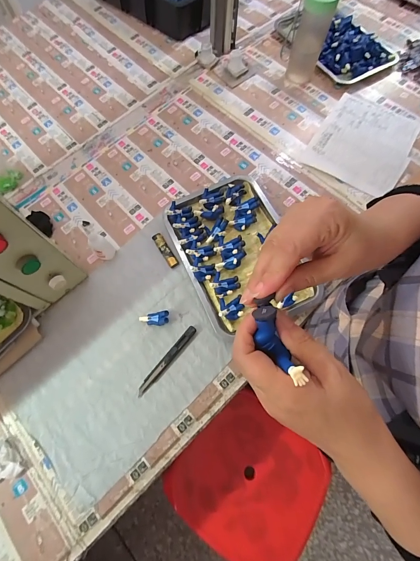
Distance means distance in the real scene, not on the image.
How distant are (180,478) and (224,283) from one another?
1.467 feet

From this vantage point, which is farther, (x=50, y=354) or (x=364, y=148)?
(x=364, y=148)

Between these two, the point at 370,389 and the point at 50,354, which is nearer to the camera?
the point at 370,389

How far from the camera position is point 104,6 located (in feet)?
2.57

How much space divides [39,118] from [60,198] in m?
0.26

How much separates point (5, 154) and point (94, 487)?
74.2 cm

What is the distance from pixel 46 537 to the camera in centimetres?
43.2

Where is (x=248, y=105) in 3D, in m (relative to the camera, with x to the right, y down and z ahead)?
(0.088, -0.428, 0.675)

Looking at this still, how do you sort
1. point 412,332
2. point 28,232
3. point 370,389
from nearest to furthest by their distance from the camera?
point 412,332 < point 370,389 < point 28,232

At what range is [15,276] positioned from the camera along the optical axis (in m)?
0.42

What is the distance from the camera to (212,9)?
1.994ft

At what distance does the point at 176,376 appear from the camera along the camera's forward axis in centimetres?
50.3

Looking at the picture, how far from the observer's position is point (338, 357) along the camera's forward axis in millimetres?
416

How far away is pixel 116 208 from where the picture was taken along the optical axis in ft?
2.00

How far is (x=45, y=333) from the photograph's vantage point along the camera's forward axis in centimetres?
52.2

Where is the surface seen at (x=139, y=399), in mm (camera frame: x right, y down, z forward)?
(-123, 195, 490)

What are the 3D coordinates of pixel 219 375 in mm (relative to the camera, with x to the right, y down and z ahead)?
(11, 159, 508)

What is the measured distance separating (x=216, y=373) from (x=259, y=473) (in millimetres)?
309

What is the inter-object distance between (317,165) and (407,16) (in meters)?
0.63

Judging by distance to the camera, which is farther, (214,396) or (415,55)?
(415,55)

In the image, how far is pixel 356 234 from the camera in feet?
0.68

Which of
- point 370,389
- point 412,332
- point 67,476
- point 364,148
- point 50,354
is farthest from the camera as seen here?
point 364,148

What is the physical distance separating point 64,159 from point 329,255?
677mm
